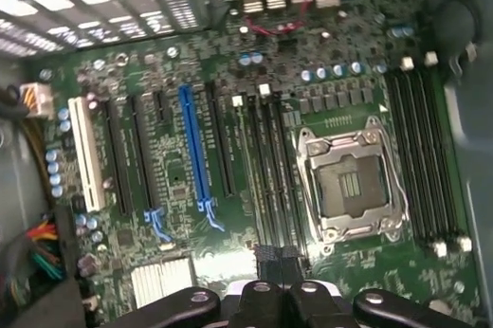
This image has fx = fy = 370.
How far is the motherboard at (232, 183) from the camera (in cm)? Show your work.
Actual size ≈ 30.6 cm
Edges: (75, 214), (451, 141)
Size in the image = √((451 − 75)² + (214 − 141)²) = 383 px
Distance from the camera = focal length × actual size / size in the image = 370 × 30.6 / 383 = 29.6 cm
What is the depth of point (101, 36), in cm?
26.9
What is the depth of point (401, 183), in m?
0.30
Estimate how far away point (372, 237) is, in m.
0.30
